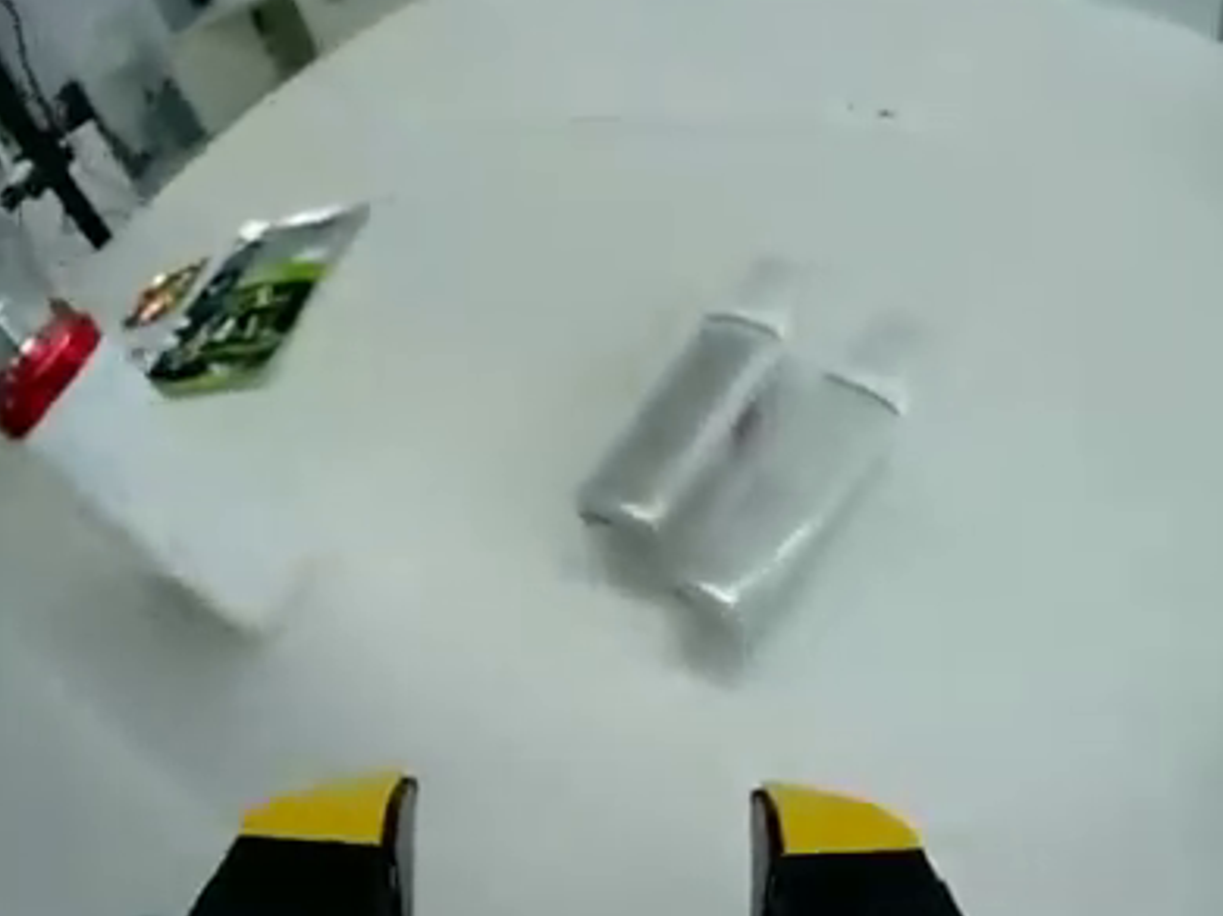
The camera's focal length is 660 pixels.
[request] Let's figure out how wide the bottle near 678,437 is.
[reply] about 2.7 cm
